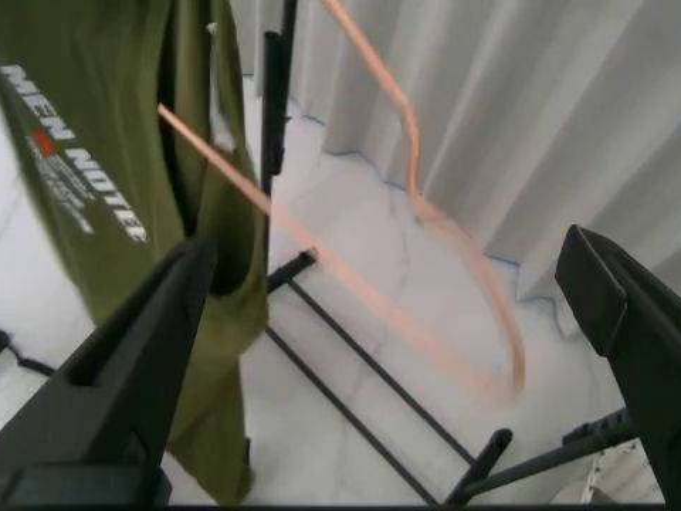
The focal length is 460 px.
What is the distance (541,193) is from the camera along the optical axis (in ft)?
3.936

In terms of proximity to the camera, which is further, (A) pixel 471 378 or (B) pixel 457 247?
(B) pixel 457 247

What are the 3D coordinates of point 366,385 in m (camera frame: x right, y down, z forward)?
(0.067, 0.329, 1.160)

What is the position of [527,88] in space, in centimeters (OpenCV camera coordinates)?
(45.3, -40.5, 109.6)

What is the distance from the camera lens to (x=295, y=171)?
5.057 feet

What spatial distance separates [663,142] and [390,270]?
0.742 meters

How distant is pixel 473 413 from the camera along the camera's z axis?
1155 millimetres

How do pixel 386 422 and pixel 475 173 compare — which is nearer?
pixel 386 422

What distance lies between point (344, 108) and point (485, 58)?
1.728 ft

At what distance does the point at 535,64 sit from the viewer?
41.28 inches

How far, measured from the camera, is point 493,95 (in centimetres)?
114.1

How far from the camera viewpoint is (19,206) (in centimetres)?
128.2

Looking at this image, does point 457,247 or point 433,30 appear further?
point 457,247

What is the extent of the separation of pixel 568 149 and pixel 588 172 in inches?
2.97

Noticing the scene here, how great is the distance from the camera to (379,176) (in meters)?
1.591

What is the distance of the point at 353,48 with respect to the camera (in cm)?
134.0

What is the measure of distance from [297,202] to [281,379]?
0.580 m

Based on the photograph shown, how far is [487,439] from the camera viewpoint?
1.120 m

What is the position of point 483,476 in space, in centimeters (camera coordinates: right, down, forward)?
(33.0, 51.1, 104.5)

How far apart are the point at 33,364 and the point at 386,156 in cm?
114.3

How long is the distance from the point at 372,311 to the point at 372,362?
6.08 inches
